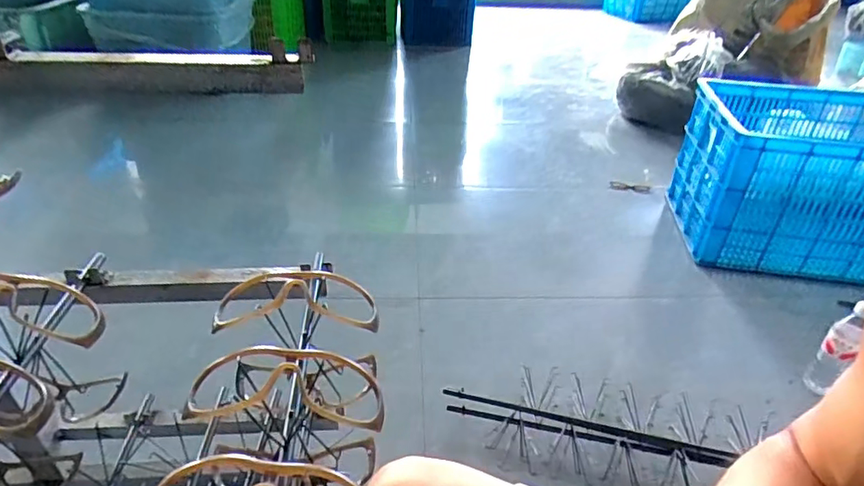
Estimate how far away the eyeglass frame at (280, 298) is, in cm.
44.4
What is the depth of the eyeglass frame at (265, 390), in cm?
38.1
